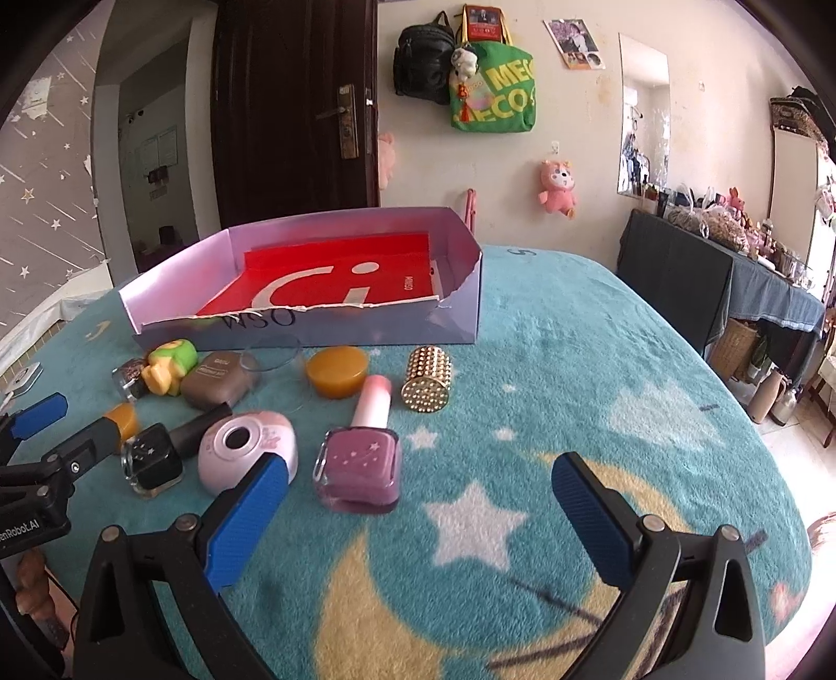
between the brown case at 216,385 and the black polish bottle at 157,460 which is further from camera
The brown case

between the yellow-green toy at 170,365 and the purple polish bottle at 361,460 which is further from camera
The yellow-green toy

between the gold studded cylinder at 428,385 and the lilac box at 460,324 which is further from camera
The lilac box

